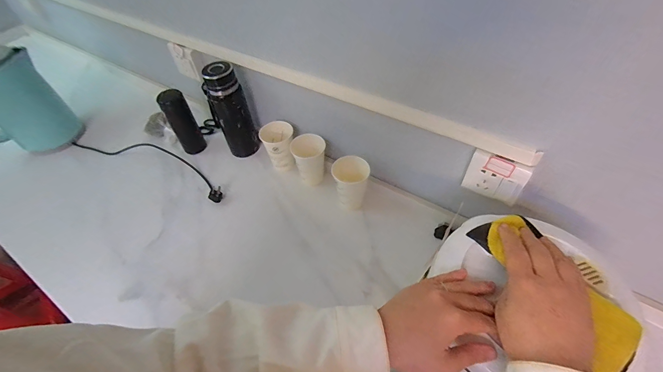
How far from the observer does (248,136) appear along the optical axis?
86.2cm

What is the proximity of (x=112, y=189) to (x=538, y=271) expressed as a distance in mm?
1013

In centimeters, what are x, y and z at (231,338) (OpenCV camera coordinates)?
(-10.2, 15.6, 32.1)

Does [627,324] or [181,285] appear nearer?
[627,324]

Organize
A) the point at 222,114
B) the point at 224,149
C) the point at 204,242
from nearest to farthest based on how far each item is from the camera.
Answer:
the point at 204,242, the point at 222,114, the point at 224,149

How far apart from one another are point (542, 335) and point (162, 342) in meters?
0.352

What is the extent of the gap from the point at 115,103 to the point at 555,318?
1.453 meters

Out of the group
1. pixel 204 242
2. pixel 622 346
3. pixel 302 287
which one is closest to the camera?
pixel 622 346

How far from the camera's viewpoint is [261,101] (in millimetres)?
822

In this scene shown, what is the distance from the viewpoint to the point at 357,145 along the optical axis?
716 mm

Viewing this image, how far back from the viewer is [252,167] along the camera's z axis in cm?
86.2

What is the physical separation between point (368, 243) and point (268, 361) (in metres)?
0.407

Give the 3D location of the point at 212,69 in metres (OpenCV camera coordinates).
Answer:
(-0.267, -0.263, 0.706)

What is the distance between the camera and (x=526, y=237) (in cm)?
37.0

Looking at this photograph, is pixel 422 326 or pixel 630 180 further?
pixel 630 180

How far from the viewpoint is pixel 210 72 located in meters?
0.706

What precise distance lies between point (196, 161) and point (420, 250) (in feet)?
2.158

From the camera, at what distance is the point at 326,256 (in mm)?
674

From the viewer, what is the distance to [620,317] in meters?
0.322

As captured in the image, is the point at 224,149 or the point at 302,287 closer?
the point at 302,287

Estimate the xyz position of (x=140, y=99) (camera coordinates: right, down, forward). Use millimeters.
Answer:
(-783, -353, 1284)

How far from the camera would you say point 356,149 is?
72.2cm

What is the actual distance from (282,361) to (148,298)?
465 millimetres
